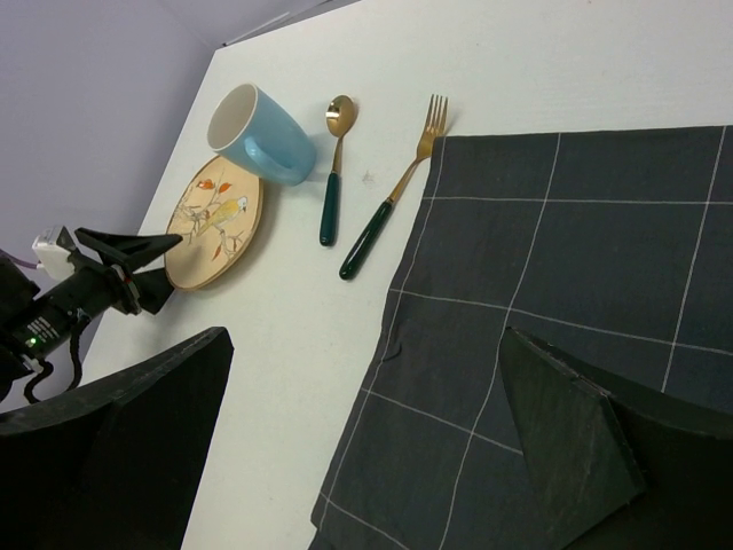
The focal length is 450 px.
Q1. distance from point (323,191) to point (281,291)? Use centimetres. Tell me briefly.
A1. roughly 11.8 cm

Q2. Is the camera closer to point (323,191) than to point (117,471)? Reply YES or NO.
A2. NO

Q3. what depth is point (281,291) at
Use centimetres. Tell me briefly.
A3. About 48.2 cm.

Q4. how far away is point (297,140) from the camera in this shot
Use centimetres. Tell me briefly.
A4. It's roughly 48.0 cm from the lens.

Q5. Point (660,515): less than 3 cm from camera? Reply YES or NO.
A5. NO

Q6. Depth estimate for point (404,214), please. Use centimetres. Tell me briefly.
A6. It's about 41.4 cm away.

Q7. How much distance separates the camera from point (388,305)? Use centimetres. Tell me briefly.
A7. Point (388,305) sits about 38.2 cm away.

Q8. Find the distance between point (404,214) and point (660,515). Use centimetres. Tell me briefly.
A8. My estimate is 35.9 cm.

